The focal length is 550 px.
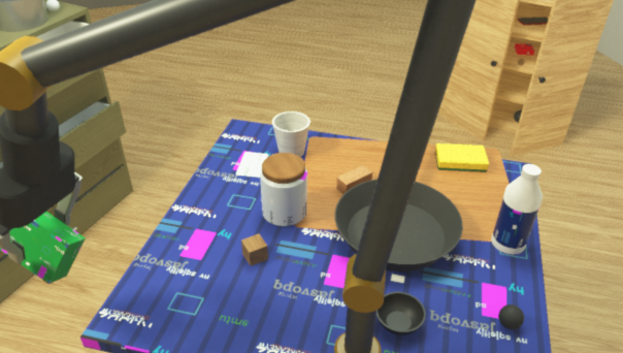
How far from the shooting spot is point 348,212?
3.544 feet

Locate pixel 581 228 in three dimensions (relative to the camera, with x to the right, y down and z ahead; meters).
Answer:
(1.112, 0.215, 2.237)

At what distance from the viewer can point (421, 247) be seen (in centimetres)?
102.4

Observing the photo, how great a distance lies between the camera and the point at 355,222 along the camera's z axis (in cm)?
107.7

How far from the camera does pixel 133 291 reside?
942mm

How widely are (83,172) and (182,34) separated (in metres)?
1.751

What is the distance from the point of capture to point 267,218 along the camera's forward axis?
1071 mm

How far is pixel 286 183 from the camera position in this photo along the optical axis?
100.5 cm

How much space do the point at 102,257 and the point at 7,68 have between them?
1698mm

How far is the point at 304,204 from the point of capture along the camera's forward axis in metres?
1.065

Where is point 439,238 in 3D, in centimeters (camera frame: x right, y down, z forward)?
(24.5, 11.9, 104.2)

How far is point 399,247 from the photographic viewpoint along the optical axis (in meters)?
1.024

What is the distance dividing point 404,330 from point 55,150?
0.554m

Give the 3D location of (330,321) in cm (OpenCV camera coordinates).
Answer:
(3.2, 23.7, 89.5)

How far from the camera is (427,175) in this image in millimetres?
1203
